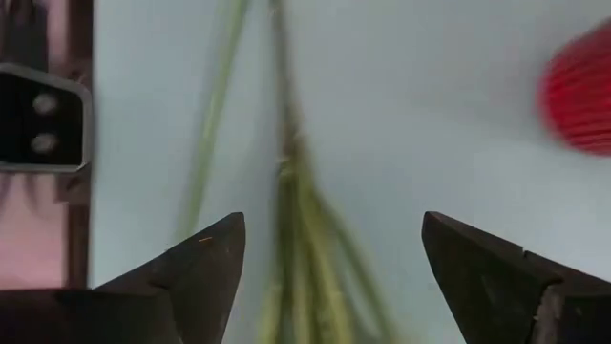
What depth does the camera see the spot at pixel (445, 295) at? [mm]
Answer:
Around 93 mm.
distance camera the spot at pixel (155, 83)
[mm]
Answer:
Around 175 mm.
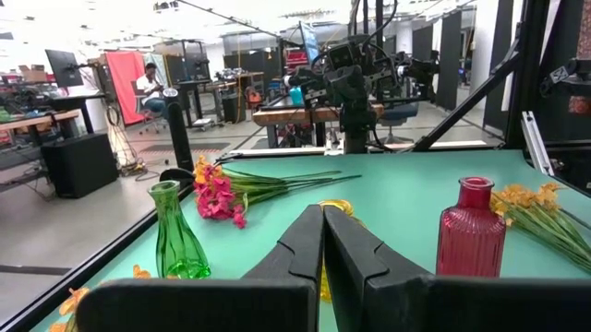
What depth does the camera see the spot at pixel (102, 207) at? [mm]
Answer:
Around 2859 mm.
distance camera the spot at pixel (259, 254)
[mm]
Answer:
Around 434 mm.
